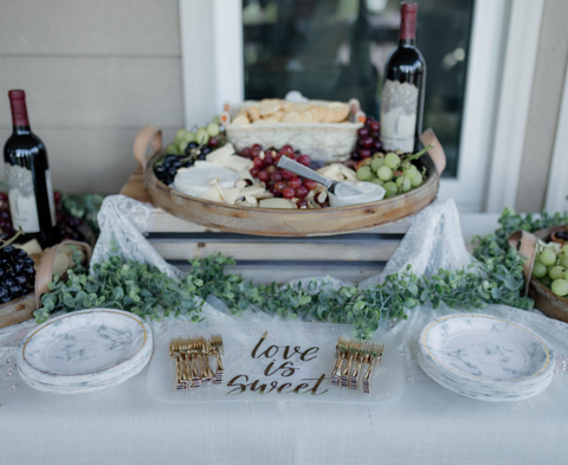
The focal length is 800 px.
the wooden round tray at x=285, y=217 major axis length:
45cm
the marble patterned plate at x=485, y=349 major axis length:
19cm
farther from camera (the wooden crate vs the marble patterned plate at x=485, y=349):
the wooden crate
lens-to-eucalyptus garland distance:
123cm
